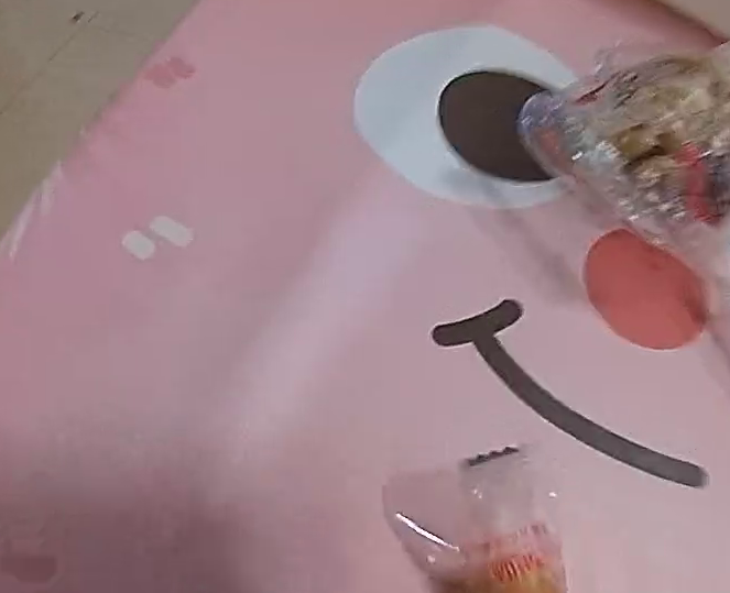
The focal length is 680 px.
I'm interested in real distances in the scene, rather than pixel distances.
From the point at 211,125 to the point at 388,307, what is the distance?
0.234 feet

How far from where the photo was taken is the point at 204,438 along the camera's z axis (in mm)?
137

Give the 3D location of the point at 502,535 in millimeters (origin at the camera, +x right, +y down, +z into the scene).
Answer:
(27, 48, 128)

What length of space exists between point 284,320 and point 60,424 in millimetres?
55

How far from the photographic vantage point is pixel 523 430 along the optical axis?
0.139 m

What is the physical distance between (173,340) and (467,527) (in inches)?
2.97

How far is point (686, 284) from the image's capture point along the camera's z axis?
0.158 meters

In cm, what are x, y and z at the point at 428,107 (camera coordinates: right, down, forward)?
(1.5, -5.2, 17.9)

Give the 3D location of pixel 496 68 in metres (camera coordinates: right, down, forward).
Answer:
(0.034, -0.068, 0.188)

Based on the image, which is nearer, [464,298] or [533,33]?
[464,298]

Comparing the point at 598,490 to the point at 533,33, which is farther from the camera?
the point at 533,33

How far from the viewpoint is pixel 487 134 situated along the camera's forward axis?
176 mm

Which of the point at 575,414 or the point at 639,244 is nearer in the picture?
the point at 575,414

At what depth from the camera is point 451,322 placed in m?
0.150

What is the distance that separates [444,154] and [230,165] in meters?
0.053

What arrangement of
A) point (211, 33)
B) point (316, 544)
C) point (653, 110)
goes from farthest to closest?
point (211, 33), point (653, 110), point (316, 544)

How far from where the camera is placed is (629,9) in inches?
8.17

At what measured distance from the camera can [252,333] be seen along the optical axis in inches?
5.81

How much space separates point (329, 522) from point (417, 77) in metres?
0.121

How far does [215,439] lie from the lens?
13.7 centimetres

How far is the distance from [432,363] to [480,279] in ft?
0.079

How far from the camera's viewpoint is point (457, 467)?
0.135 metres

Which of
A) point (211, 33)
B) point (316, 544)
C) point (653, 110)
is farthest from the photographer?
point (211, 33)
